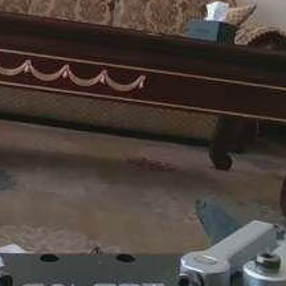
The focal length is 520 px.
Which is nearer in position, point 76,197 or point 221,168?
point 76,197

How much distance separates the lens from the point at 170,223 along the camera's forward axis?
146.3 cm

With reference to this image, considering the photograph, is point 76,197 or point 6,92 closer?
point 76,197

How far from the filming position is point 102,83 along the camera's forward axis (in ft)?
4.734

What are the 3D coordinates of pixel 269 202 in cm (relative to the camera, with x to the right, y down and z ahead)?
(41.5, 19.3, 187.2)

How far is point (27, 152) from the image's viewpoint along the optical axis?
195.3cm

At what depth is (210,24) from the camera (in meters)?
1.779

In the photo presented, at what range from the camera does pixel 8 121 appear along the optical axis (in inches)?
100.88

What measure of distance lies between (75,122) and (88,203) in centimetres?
117.2

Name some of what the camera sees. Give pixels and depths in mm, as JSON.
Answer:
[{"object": "table", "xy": [56, 53], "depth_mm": 1397}]

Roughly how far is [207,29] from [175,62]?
1.309 feet

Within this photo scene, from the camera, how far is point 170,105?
1.493 metres

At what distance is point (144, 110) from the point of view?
8.426ft

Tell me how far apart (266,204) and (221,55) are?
597 mm

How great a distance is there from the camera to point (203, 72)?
148.5 centimetres

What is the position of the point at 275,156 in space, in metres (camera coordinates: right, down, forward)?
(0.657, 0.062, 2.791)

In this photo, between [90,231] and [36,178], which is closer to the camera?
[90,231]

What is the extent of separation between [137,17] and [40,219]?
206.9 cm
